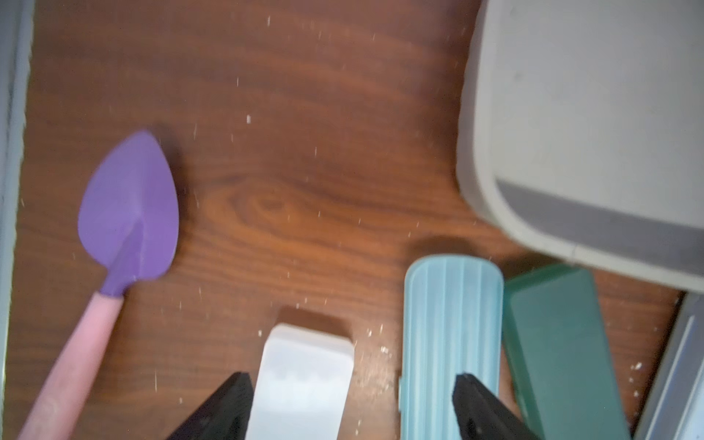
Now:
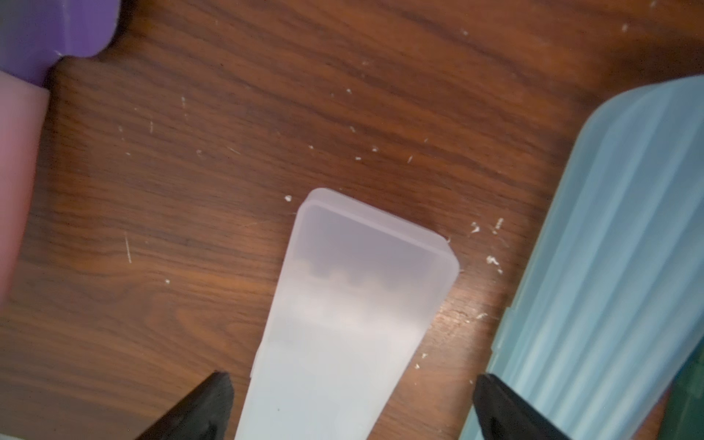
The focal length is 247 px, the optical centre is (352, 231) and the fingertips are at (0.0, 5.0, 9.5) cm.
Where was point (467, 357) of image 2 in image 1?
[388, 417]
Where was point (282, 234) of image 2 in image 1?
[257, 355]
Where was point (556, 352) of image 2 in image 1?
[429, 413]
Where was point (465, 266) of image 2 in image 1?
[370, 355]
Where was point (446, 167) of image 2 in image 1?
[345, 303]
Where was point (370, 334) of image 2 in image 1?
[313, 412]
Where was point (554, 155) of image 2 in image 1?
[397, 289]
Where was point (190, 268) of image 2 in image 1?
[197, 388]
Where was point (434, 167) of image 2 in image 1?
[339, 304]
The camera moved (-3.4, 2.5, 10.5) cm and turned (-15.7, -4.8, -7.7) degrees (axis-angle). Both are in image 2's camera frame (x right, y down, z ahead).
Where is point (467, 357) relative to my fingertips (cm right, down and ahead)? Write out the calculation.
In image 1: (388, 417)
Lens distortion: small
With the camera's turn undone = (388, 417) rotated by (15.7, 4.8, 7.7) degrees = (385, 332)
Parallax in x = 385 - 467 = -82 px
Pixels from centre = 385 - 352 = 33 px
Depth = (focal length * move right - pixels from centre * move ahead) / parallax = (247 * (-3.4) - 33 * 10.5) / (-82) = (-839.8 - 346.5) / (-82) = -1186.3 / (-82) = 14.5 cm
Right of the camera: about 6.8 cm
Down from the camera: about 6.9 cm
From the fingertips = (right, down, depth) - fingertips = (6.8, 6.9, 14.5) - (0.0, 5.0, 9.5) = (6.8, 1.9, 5.0) cm
Between the fingers? no
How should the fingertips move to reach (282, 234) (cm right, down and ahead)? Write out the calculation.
In image 1: (257, 355)
Lens distortion: small, but non-square pixels can throw off triangulation
Depth: about 12.4 cm
Right of the camera = (x - centre x) * depth / focal length = (282 - 352) * 12.4 / 247 = -3.5 cm
Down from the camera = (y - centre y) * depth / focal length = (234 - 231) * 12.4 / 247 = 0.2 cm
From the fingertips = (right, down, depth) - fingertips = (-3.5, 0.2, 12.4) - (0.0, 5.0, 9.5) = (-3.5, -4.8, 2.9) cm
Between the fingers? no
